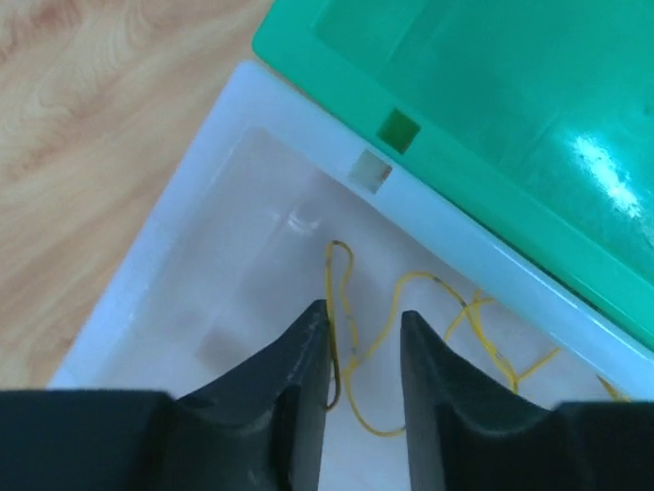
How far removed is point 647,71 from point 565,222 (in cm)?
9.7

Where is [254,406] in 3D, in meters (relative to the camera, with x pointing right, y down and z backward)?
(-0.011, 0.024, -0.073)

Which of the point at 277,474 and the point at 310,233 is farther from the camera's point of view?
the point at 310,233

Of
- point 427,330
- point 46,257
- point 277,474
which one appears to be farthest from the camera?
point 46,257

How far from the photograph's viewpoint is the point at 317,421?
11.1 cm

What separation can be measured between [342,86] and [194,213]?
1.64 inches

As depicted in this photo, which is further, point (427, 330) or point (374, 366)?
point (374, 366)

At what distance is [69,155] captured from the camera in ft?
0.659

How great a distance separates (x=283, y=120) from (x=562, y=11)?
0.368 feet

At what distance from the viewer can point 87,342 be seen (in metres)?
0.118

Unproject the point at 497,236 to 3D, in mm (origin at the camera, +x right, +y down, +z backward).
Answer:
(35, -2, -96)

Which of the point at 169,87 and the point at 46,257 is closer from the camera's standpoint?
the point at 169,87

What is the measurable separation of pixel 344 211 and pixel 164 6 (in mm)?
100

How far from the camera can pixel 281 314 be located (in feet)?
0.619

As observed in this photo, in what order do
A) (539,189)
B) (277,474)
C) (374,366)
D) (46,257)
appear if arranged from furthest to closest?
(46,257)
(374,366)
(539,189)
(277,474)

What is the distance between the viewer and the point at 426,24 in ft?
0.533

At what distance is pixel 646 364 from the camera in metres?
0.091

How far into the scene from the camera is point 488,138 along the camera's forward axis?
0.163 metres

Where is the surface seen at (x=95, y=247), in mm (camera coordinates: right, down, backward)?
(-93, 1, -204)

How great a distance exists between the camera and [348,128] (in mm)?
98

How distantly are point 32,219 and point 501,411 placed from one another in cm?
20.4

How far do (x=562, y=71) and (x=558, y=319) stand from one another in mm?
100

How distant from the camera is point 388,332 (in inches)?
7.11
